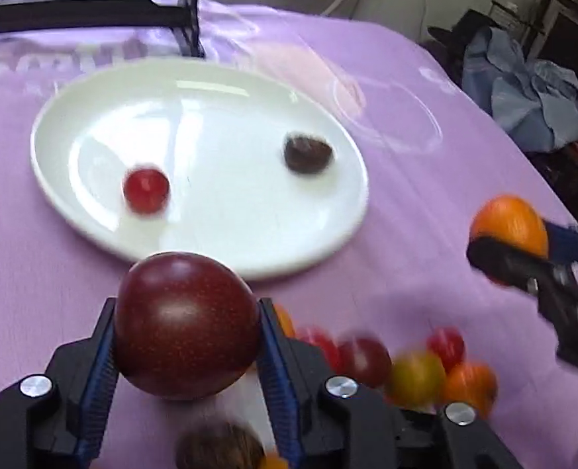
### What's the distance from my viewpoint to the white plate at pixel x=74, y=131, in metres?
0.279 m.

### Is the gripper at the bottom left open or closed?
Partly open, around a round object

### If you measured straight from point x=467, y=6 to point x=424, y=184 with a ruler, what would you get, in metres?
Roughly 1.282 m in a straight line.

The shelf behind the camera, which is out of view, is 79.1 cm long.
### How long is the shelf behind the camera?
The shelf behind the camera is 79.1 cm long.

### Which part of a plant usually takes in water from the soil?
The roots usually take in water from the soil.

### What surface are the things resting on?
A purple-covered surface

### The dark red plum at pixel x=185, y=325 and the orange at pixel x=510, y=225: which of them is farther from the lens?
The orange is more distant.

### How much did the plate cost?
I can't tell the plate's price from a photo.

